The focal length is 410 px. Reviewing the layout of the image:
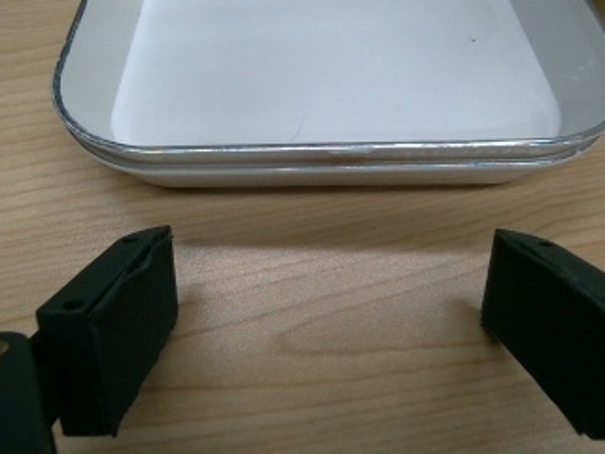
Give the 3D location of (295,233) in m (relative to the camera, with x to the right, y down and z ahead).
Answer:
(-0.002, 0.002, 0.113)

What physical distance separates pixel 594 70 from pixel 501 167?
4.5 cm

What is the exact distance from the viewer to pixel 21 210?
114 mm

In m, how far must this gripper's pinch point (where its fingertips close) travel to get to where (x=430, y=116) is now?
0.054

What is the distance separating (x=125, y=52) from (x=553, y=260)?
0.138 m

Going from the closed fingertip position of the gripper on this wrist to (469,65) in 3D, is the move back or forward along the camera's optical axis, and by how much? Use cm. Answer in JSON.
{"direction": "forward", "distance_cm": 2.4}

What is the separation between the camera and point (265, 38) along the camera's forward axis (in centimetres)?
14.3

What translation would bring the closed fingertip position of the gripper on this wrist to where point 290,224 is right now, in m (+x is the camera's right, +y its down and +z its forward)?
(-0.010, -0.008, 0.001)

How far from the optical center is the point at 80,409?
6.3 cm

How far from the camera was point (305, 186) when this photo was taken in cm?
12.1

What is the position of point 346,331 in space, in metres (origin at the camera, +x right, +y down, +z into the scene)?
(0.011, 0.026, 0.101)

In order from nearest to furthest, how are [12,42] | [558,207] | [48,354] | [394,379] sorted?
1. [48,354]
2. [394,379]
3. [558,207]
4. [12,42]

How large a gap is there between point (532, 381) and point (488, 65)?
0.325 feet

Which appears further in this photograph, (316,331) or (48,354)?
(316,331)

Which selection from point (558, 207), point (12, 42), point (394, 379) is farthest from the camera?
point (12, 42)

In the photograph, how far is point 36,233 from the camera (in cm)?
11.1

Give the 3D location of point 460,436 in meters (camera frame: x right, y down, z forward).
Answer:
(0.035, 0.046, 0.091)

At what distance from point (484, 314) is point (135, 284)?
0.081 m

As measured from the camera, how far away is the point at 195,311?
0.334 ft

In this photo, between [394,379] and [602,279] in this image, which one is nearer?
[602,279]

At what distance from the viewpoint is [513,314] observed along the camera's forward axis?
0.082 m

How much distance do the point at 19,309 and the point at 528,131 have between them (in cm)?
14.9

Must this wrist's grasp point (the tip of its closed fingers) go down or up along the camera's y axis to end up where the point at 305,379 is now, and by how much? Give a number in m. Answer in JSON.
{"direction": "down", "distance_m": 0.028}

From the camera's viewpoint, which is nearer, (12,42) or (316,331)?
(316,331)

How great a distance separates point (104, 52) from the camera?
128 millimetres

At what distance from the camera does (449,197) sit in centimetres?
12.1

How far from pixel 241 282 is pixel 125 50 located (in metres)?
0.092
